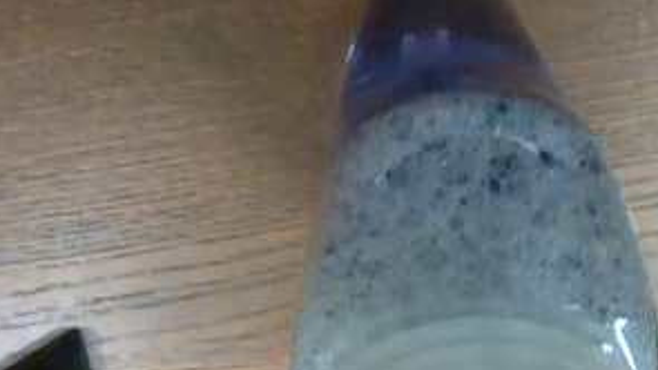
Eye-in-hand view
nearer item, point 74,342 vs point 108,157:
point 74,342
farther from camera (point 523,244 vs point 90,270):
point 90,270
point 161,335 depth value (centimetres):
22.6
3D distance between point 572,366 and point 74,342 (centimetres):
6.1
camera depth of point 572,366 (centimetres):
7.6
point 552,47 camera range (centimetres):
17.4
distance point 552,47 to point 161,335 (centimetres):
14.0
